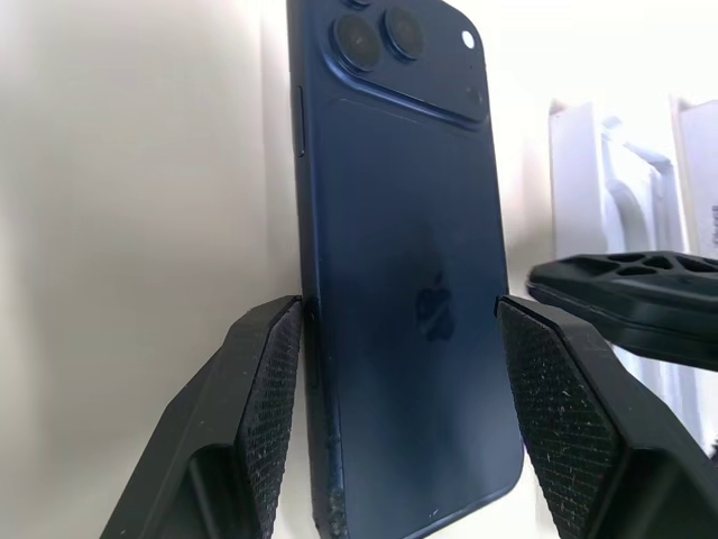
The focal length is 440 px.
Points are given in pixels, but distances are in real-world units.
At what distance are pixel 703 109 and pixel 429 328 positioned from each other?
37.9 cm

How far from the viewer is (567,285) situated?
0.128 metres

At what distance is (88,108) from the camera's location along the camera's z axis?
8.9 cm

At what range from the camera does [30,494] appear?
0.247ft

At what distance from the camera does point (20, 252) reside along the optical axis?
0.079m

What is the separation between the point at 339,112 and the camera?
0.111m

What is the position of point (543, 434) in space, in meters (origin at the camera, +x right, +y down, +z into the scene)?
(0.033, 0.029, 0.079)

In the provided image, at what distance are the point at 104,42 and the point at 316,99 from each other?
0.153ft

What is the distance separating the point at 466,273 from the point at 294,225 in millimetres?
56

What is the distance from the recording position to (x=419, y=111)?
12.9 centimetres

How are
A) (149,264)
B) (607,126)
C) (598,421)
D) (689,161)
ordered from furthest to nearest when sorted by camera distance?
(689,161), (607,126), (149,264), (598,421)

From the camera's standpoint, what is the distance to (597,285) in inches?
4.88

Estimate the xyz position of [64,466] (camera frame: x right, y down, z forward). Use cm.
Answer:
(-5.3, 3.5, 7.9)

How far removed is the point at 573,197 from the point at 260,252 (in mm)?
154

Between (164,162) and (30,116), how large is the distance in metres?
0.024

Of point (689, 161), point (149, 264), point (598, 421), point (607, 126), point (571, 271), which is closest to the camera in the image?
point (598, 421)

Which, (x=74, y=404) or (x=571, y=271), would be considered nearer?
(x=74, y=404)

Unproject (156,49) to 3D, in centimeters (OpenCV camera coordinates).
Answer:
(-4.6, -5.0, 9.8)

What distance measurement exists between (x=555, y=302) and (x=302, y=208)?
0.079m

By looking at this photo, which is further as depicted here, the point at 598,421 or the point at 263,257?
the point at 263,257

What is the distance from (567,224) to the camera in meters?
0.199

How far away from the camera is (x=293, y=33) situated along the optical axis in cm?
11.1

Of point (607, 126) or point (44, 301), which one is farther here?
point (607, 126)
